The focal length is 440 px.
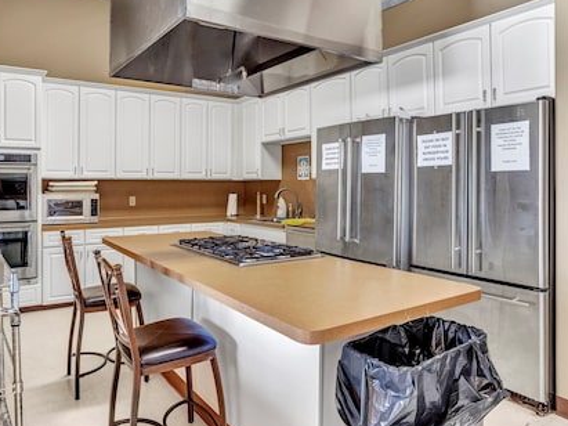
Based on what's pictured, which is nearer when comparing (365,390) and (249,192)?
(365,390)

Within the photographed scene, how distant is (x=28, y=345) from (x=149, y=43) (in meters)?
2.85

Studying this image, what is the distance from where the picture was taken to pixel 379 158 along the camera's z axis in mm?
3224

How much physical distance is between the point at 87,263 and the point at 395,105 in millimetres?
3391

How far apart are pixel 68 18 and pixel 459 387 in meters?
5.33

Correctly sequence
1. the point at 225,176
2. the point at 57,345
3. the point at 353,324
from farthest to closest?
1. the point at 225,176
2. the point at 57,345
3. the point at 353,324

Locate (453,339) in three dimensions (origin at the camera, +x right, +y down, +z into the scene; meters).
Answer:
(0.61, 0.45, 1.63)

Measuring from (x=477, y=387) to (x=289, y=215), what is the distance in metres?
3.89

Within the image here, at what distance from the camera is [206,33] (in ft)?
6.91

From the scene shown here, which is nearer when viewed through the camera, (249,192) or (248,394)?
(248,394)

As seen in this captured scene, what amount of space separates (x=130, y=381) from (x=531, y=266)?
2507mm

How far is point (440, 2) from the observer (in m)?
3.75

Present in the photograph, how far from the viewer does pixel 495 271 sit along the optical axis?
2.66 m

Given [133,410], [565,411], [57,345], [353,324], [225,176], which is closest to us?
[353,324]

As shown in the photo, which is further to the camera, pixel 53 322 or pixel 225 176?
pixel 225 176

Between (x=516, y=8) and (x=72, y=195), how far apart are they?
4.23 meters

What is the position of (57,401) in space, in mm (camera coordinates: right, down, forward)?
(-1340, 1107, 2611)

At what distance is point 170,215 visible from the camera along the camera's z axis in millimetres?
5605

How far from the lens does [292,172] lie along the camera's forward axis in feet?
17.3

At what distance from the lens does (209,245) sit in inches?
100

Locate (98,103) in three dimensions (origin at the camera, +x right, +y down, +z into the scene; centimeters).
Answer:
(-205, -122, 470)

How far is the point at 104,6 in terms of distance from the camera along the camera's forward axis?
500 centimetres

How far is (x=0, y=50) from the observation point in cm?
446
